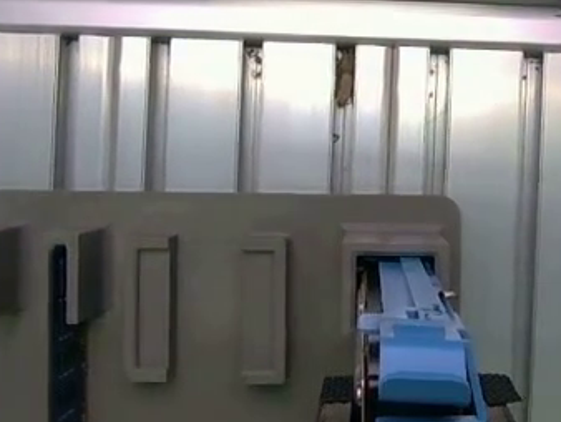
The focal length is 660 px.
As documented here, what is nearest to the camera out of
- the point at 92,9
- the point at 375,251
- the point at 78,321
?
the point at 375,251

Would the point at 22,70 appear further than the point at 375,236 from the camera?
Yes

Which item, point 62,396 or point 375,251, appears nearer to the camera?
point 375,251

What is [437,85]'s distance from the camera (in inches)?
10.82

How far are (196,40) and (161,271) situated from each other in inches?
3.86

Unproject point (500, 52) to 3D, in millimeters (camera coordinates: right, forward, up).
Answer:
(93, 267, 67)

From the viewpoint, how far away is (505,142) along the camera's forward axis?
0.885ft

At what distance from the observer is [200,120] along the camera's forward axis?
28.7 centimetres

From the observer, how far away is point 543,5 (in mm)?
263

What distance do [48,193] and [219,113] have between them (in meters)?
0.078

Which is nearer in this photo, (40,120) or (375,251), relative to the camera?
(375,251)

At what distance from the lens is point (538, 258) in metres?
0.271

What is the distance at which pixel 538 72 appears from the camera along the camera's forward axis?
269 millimetres

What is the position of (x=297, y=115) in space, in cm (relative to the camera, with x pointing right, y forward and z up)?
(0.8, 28.1, 4.1)

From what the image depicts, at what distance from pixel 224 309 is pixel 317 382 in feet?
0.160

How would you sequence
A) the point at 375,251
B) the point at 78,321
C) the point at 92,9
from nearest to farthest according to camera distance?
the point at 375,251 < the point at 78,321 < the point at 92,9

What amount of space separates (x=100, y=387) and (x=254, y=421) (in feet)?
0.217

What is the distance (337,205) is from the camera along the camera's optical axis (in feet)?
0.896

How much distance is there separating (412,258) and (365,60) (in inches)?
3.50

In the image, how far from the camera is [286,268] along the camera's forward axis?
0.893 ft

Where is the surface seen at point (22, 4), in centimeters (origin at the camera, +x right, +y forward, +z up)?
(-11.1, 29.4, 9.0)

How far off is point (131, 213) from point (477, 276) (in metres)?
0.147

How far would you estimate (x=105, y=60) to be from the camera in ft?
0.957
